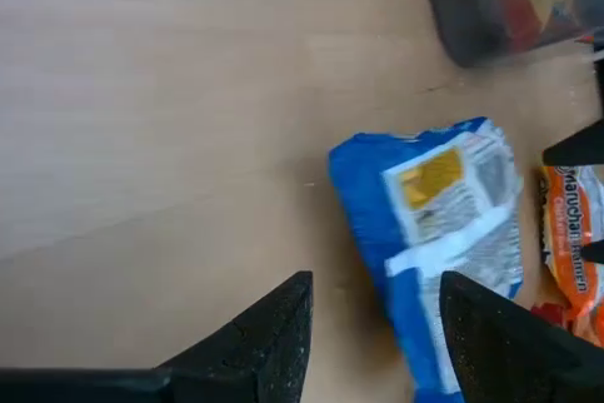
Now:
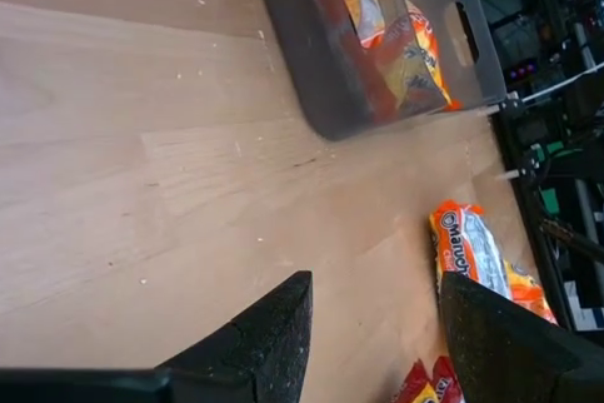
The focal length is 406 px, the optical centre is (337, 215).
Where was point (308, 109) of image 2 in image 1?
[442, 30]
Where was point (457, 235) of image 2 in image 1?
[572, 182]
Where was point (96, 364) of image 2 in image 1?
[273, 261]
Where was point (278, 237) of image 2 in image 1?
hidden
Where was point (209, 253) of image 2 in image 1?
hidden
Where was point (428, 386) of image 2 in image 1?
hidden
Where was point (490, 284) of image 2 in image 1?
[602, 238]
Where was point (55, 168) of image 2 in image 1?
[239, 61]
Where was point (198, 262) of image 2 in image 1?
hidden
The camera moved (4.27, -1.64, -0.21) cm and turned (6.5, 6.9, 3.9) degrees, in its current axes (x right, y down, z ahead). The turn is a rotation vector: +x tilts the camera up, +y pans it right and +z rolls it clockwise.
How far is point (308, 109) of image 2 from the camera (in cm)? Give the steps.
Match in image 1: (442, 30)
Lens distortion: small
With the camera's turn undone = (442, 30) rotated by (-6.5, -6.9, -3.9) degrees = (377, 82)
Disparity in x = 377 - 308 = 69 px
Pixels from centre = 377 - 337 = 40 px
Depth = (focal length * move right - pixels from centre * move ahead) / disparity = (406 * 4.27 - 40 * (-0.21)) / 69 = (1733.62 - (-8.4)) / 69 = 1742.02 / 69 = 25.2 cm
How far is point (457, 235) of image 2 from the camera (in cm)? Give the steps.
Match in image 1: (572, 182)
Lens distortion: small
With the camera's turn undone = (572, 182) rotated by (-6.5, -6.9, -3.9) degrees = (509, 215)
Disparity in x = 509 - 457 = 52 px
Pixels from centre = 509 - 337 = 172 px
Depth = (focal length * move right - pixels from centre * move ahead) / disparity = (406 * 4.27 - 172 * (-0.21)) / 52 = (1733.62 - (-36.12)) / 52 = 1769.74 / 52 = 34.0 cm
